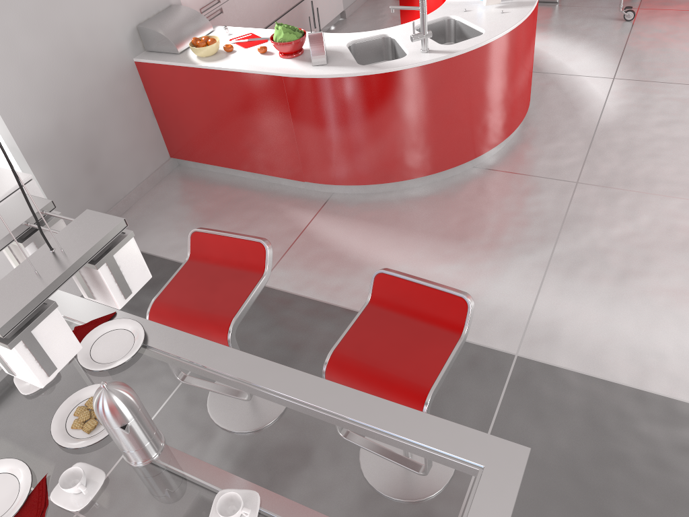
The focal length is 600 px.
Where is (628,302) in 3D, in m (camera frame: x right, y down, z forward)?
(1.45, 0.23, 3.05)

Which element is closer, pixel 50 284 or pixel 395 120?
pixel 50 284

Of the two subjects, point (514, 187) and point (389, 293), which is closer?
point (389, 293)

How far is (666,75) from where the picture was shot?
186 inches

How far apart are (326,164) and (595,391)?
213 cm

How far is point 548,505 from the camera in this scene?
2.34 m

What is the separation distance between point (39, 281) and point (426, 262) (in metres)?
2.65

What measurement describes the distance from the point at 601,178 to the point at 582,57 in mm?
1814

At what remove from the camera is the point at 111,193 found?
415 centimetres

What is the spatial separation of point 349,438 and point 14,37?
3.05m

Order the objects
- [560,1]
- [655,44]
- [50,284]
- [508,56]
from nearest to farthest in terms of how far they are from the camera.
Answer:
1. [50,284]
2. [508,56]
3. [655,44]
4. [560,1]

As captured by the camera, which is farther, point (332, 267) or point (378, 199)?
point (378, 199)

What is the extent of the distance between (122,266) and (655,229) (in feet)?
10.4

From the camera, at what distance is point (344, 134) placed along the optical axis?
373 centimetres

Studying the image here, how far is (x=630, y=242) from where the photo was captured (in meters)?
3.38

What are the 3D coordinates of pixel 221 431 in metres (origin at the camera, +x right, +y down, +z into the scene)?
(-0.33, 0.47, 1.61)

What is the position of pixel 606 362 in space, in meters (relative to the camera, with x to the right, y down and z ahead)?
(1.23, 0.49, 2.80)

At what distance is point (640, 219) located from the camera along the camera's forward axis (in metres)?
3.51

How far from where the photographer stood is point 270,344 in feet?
10.4

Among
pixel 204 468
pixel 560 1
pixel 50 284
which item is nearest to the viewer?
pixel 50 284

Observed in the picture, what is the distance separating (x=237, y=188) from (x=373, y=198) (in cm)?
102

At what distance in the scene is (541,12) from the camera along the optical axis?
5.97 m

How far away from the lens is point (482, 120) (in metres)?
3.88
